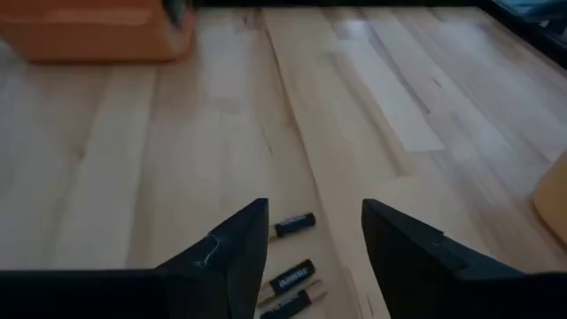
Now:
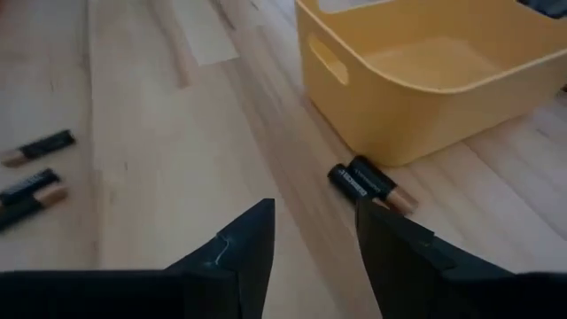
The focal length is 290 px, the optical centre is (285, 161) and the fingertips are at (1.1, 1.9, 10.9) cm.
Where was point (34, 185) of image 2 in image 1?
[300, 278]
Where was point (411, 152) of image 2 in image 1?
out of view
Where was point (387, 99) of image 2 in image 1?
out of view
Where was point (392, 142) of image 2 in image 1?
out of view
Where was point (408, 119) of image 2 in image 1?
out of view
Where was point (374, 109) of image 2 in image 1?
out of view
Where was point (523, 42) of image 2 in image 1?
out of view
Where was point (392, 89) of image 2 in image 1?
out of view
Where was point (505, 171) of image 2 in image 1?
out of view
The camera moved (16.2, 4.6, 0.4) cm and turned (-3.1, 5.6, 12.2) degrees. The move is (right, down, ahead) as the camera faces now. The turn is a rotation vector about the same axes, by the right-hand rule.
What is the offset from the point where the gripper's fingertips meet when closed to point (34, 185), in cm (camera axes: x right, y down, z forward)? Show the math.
Match in image 1: (300, 278)
Lens distortion: small
Without the rotation = (300, 278) rotated by (3.1, -5.6, -12.2) degrees = (294, 257)
Parallax in x = 294 - 34 = 260 px
Pixels from centre = 294 - 285 = 9 px
Depth = (focal length * move right - pixels from centre * move ahead) / parallax = (290 * 16.2 - 9 * 0.4) / 260 = (4698 - 3.6) / 260 = 4694.4 / 260 = 18.1 cm
Right of the camera ≈ -15.9 cm
Down from the camera ≈ 1.5 cm
From the fingertips = (right, down, depth) - fingertips = (-15.9, 1.5, 18.1) - (1.1, 1.9, 10.9) = (-17.0, -0.4, 7.2) cm
Would the fingertips close on that exact spot? no
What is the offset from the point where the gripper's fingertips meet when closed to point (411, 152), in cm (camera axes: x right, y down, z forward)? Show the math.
Match in image 1: out of view, so can't triangulate
Depth by eye ≈ 17.8 cm
Right of the camera = (x - centre x) * depth / focal length = (411 - 285) * 17.8 / 290 = 7.7 cm
Down from the camera = (y - centre y) * depth / focal length = (152 - 161) * 17.8 / 290 = -0.6 cm
From the fingertips = (right, down, depth) - fingertips = (7.7, -0.6, 17.8) - (1.1, 1.9, 10.9) = (6.6, -2.5, 6.9) cm
Would the fingertips close on that exact spot? no
